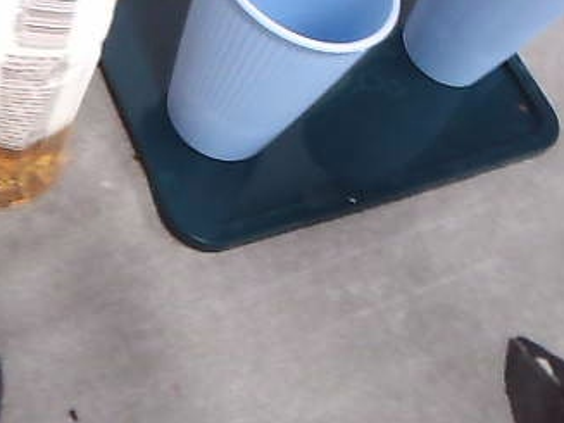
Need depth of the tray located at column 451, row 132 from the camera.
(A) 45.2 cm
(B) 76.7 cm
(A)

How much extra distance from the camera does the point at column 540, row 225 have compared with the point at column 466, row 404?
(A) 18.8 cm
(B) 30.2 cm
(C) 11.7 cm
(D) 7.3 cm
(D)

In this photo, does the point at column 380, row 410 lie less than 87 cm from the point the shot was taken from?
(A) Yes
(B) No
(A)

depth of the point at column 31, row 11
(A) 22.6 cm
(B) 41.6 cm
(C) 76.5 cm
(A)

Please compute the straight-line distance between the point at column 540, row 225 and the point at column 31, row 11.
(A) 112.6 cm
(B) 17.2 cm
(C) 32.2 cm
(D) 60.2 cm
(C)

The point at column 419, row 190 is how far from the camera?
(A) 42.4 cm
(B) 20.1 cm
(A)

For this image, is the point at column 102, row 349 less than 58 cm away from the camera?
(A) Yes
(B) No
(A)

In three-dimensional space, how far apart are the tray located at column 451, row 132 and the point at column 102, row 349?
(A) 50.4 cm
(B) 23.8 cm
(B)

